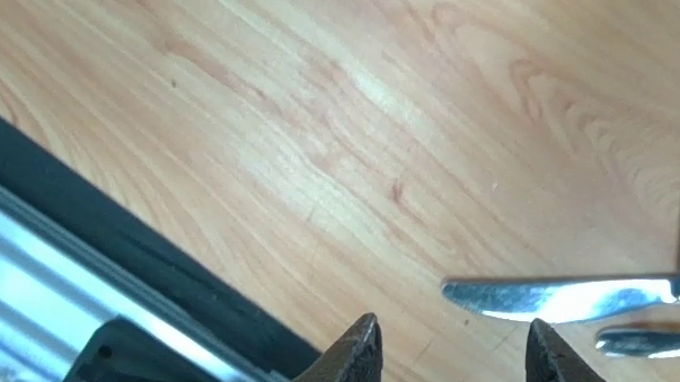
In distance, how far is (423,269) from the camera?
0.354 metres

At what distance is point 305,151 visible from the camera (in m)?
0.353

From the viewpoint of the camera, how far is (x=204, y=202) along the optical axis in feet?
1.202

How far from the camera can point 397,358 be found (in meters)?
0.365

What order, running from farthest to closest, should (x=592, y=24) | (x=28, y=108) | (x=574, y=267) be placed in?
(x=28, y=108) → (x=574, y=267) → (x=592, y=24)

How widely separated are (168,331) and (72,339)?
5.0cm

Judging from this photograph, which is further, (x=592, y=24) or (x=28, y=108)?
(x=28, y=108)

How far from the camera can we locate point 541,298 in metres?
0.345

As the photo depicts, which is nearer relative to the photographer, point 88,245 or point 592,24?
point 592,24

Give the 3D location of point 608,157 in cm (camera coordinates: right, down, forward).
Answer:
(12.5, -1.6, 32.8)

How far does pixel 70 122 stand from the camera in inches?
14.56

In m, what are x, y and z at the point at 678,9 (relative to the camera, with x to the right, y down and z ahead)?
(0.150, -0.081, 0.311)

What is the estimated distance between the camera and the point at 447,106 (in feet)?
1.106

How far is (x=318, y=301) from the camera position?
0.366 metres

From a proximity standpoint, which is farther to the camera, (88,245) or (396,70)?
(88,245)

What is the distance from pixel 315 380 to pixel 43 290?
31.5 cm

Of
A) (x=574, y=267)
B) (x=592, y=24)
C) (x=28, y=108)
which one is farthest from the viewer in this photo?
(x=28, y=108)

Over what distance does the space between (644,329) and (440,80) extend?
15.7cm

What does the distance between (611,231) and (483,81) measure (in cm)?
9.4

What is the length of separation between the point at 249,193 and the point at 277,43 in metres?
0.071

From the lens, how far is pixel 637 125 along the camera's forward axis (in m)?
0.323

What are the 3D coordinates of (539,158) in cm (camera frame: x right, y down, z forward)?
(9.4, -1.5, 33.4)

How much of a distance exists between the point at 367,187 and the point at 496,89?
76 mm
